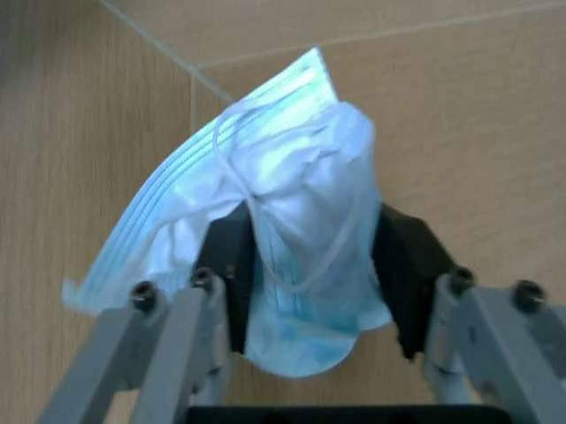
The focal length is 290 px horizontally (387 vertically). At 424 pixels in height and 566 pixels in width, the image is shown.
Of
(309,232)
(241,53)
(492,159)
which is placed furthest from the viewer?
(241,53)

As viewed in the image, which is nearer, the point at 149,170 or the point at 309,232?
the point at 309,232

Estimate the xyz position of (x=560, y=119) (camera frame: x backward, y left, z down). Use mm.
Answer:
(-171, -169, -42)

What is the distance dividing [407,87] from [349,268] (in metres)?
0.108

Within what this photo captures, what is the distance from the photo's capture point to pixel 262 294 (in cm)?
13.4

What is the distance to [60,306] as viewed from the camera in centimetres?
15.3

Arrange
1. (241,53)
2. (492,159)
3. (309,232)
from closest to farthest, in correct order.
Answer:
(309,232) → (492,159) → (241,53)

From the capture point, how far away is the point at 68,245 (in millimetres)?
164

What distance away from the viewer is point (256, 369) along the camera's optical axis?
0.138 meters

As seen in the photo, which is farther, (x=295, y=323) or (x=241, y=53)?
(x=241, y=53)

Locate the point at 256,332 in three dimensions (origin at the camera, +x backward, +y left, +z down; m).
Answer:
(-0.132, 0.011, 0.042)

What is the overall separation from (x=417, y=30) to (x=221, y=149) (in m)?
0.155

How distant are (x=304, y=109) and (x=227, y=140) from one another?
0.140ft

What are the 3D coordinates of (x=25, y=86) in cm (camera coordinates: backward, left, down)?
(-20.5, 18.5, -6.9)

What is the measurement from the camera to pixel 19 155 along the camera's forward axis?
0.186m

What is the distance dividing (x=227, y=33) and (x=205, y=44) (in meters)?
0.018

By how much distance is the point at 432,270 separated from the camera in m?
0.098

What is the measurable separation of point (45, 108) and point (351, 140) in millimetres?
210

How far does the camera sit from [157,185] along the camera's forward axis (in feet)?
0.497

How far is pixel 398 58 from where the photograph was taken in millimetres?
193

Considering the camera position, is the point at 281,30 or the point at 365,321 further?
the point at 281,30

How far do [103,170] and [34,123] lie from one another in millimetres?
65

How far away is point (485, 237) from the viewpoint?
15.1cm
